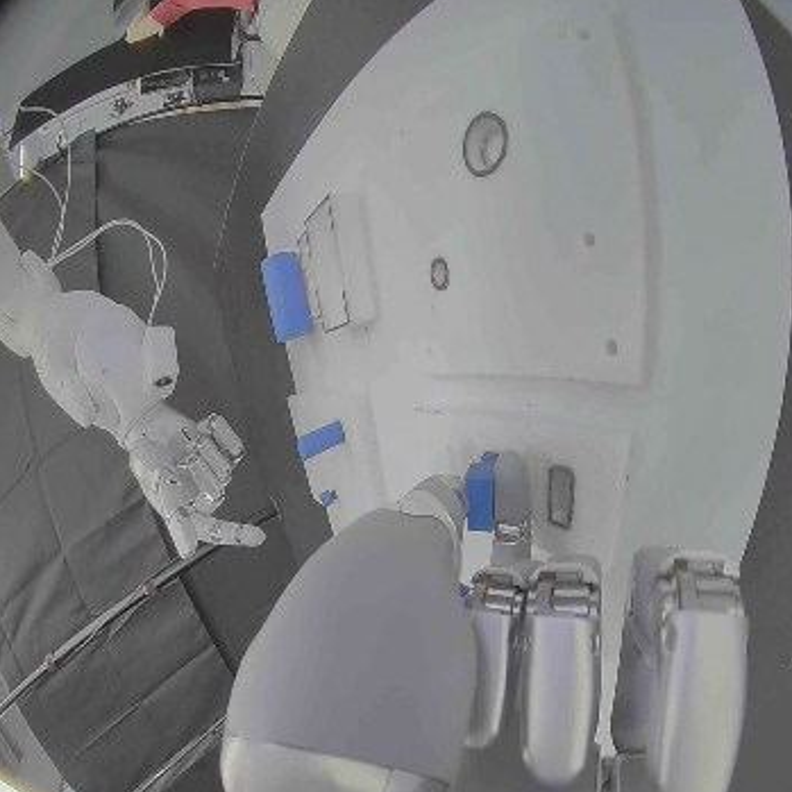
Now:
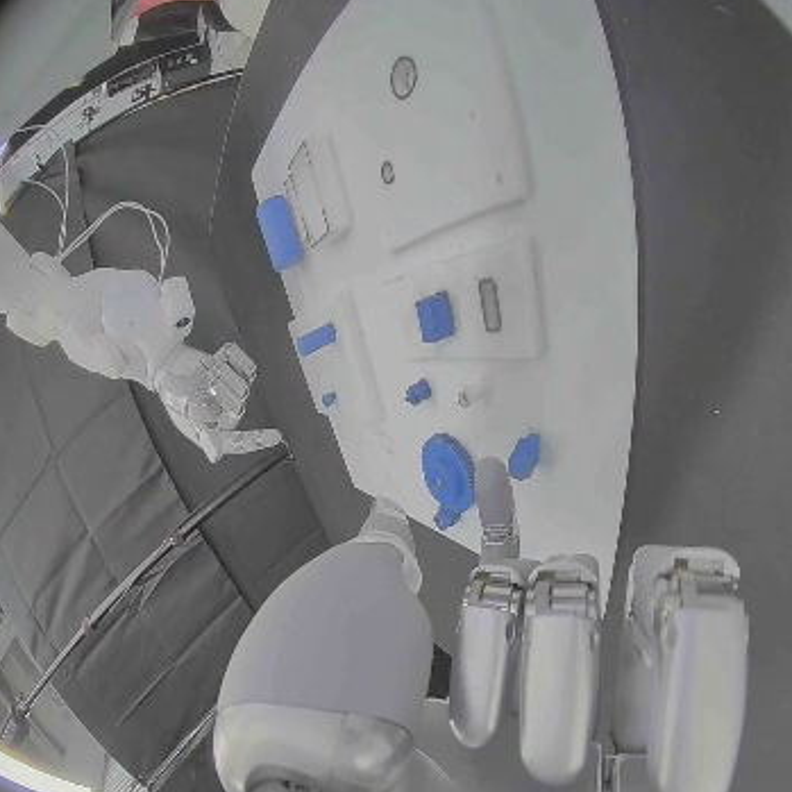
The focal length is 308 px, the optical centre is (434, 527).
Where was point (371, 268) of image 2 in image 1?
[397, 380]
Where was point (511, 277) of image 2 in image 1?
[598, 479]
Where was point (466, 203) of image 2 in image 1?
[554, 359]
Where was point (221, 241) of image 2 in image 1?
[225, 279]
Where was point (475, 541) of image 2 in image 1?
hidden
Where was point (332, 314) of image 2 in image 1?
[342, 411]
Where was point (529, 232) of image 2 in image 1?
[633, 426]
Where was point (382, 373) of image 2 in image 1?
[396, 497]
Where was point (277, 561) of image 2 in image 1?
[256, 614]
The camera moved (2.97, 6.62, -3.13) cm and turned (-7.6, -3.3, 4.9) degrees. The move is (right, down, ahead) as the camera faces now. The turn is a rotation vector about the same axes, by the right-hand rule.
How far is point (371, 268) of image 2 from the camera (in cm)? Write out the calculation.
Match in image 1: (397, 380)
Lens distortion: too large to triangulate
Depth by eye ≈ 21.0 cm
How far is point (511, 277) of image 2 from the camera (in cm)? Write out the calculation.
Match in image 1: (598, 479)
Lens distortion: too large to triangulate
Depth by eye ≈ 13.5 cm
